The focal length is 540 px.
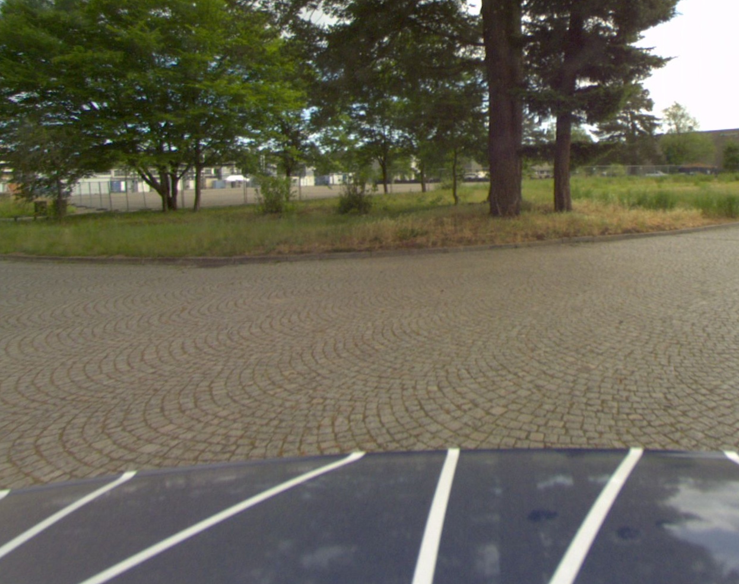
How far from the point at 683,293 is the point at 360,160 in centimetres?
2670

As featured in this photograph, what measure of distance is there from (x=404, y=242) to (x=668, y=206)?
10.3 meters

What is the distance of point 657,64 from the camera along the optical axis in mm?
11559

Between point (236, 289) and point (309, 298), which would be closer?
point (309, 298)

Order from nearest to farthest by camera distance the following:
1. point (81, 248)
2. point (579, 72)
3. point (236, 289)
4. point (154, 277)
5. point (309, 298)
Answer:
point (309, 298), point (236, 289), point (154, 277), point (579, 72), point (81, 248)

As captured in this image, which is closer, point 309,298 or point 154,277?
point 309,298

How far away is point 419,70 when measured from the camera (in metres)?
15.1

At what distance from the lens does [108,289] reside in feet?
33.3

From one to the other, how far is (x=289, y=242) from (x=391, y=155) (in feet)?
82.8

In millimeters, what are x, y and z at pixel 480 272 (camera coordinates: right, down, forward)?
(2102, -354, 9879)

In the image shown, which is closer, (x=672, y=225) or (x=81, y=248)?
(x=672, y=225)

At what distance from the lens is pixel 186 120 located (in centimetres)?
2249

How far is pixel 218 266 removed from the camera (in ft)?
39.8

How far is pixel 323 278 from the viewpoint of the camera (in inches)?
391

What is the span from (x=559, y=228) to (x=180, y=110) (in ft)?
63.0

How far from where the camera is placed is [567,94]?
13.2m

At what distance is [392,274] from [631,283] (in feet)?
13.5

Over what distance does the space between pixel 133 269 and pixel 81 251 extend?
240 cm

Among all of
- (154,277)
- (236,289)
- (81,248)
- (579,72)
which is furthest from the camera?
(81,248)

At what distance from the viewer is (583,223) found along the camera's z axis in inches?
514

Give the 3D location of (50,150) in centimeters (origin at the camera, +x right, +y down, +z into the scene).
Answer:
(-1067, -499, 1988)

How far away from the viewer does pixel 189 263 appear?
1252 centimetres

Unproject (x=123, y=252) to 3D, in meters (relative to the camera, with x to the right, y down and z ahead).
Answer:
(-5.65, -1.06, 13.97)
